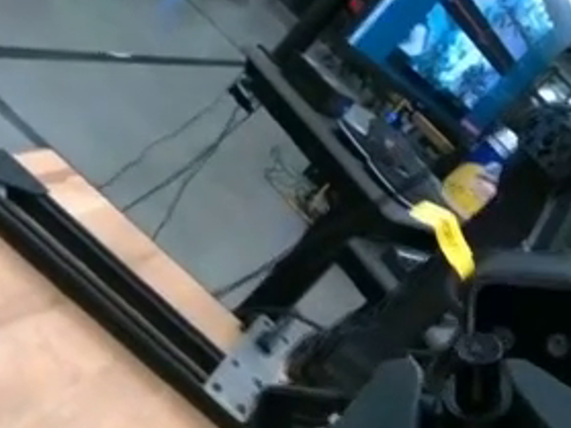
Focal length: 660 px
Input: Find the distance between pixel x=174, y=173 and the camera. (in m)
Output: 3.11
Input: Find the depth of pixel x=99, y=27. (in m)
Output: 3.83
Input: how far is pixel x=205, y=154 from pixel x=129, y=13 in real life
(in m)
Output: 1.45
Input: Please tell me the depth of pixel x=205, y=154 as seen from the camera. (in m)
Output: 3.41
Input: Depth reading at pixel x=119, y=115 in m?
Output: 3.16
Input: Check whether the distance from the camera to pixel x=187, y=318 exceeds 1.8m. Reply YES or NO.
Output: NO.
